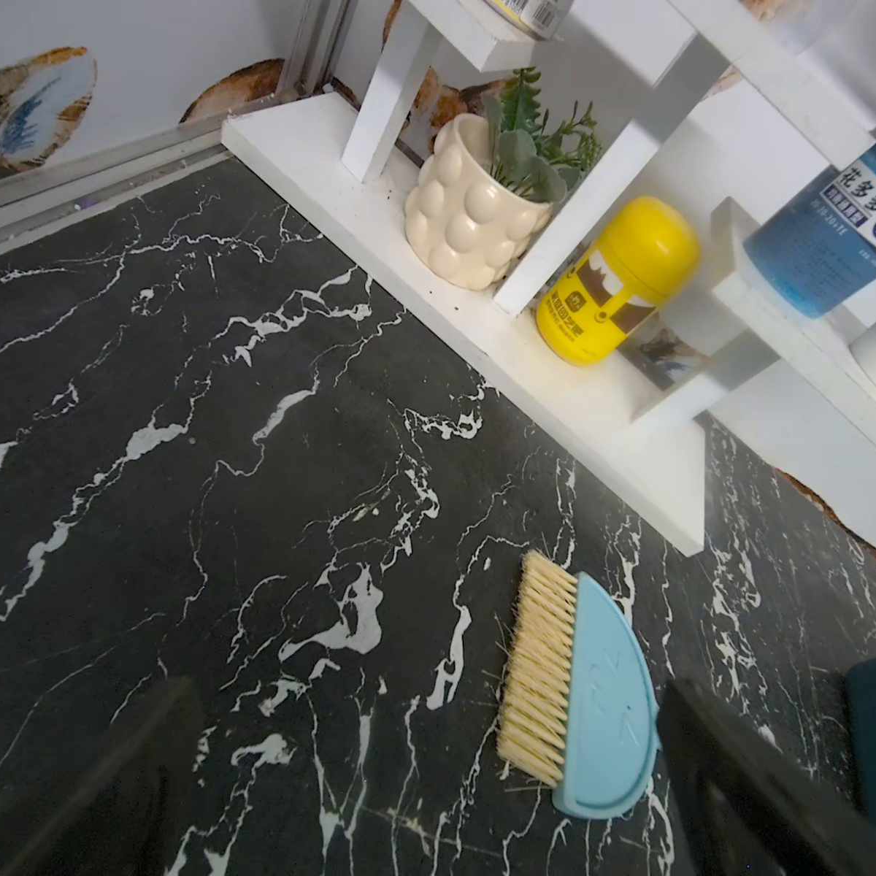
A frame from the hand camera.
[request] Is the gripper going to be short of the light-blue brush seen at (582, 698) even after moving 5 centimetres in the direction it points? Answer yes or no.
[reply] Yes
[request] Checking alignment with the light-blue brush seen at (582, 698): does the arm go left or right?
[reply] Right, judging by the image.
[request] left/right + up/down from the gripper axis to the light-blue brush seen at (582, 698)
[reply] It's 8.2 centimetres right and 15.6 centimetres down.
